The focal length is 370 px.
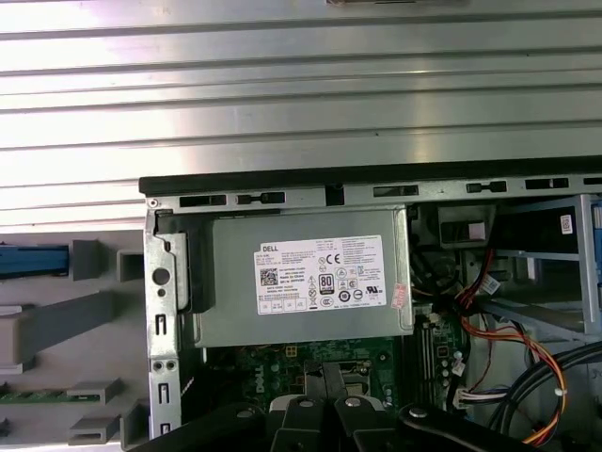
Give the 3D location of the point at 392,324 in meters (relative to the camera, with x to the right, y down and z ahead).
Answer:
(0.055, 0.056, 0.223)

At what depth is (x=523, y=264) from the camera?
373 millimetres

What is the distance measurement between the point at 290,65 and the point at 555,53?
284mm

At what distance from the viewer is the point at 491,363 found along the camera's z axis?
1.174 feet

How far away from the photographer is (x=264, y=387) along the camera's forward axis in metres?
0.36

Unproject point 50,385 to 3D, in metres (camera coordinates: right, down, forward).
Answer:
(-0.248, 0.154, 0.364)

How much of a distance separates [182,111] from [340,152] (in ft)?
0.55

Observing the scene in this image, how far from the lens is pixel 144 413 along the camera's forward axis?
1.165 ft

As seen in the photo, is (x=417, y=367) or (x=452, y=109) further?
(x=452, y=109)

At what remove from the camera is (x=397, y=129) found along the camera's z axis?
0.39 meters

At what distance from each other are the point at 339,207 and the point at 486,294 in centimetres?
19.9

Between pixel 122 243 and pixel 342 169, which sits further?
pixel 122 243

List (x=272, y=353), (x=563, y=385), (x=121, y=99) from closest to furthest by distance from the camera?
(x=563, y=385) → (x=272, y=353) → (x=121, y=99)

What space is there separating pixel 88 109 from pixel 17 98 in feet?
0.24

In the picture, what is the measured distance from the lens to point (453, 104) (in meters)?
0.39

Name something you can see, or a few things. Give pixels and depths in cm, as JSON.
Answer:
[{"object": "grey power-supply box", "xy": [307, 278], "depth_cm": 22.3}]

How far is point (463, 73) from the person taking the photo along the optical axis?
390 mm

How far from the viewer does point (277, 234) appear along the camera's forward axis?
0.22 meters
